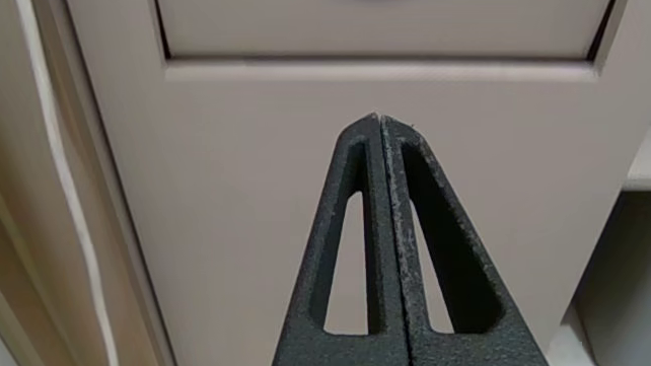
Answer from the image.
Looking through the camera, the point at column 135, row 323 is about 61.2 cm away.
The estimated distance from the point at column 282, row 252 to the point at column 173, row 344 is 21.2 cm.
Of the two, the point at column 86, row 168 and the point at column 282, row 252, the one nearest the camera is the point at column 86, row 168.
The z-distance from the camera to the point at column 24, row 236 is 49.2 cm.
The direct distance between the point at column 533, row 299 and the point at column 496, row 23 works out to 31.1 cm.
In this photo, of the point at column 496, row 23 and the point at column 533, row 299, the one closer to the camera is the point at column 496, row 23.
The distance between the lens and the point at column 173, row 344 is 72.4 cm.
